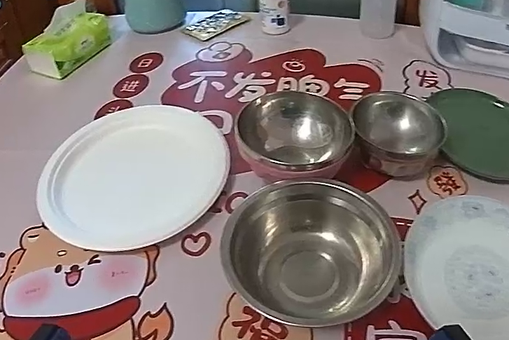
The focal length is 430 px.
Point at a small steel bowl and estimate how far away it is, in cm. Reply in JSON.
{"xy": [311, 252], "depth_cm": 40.8}
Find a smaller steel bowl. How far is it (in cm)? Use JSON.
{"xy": [288, 132], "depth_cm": 46.2}
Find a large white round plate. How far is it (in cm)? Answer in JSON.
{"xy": [141, 173], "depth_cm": 49.5}
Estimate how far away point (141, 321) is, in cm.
37.5
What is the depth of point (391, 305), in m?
0.368
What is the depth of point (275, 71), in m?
0.624
